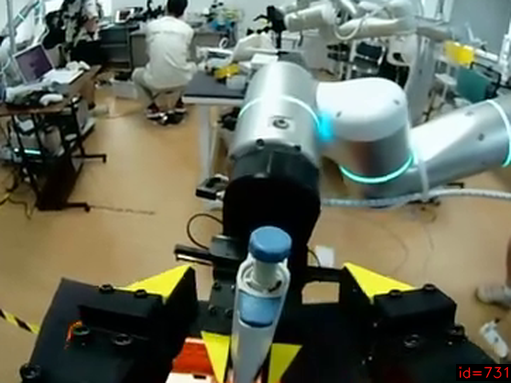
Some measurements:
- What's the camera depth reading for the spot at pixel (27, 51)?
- Maybe 4.3 feet.
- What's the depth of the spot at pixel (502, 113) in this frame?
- About 1.0 feet from the camera.
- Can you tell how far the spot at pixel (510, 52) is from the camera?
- It's 9.1 feet away.
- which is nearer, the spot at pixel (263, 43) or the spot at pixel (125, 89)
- Should be the spot at pixel (263, 43).
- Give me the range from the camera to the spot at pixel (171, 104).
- I'd estimate 9.2 feet.
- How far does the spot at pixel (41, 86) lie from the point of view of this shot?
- Maybe 4.2 feet.
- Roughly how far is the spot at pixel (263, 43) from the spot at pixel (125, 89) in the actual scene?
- My estimate is 6.8 feet.
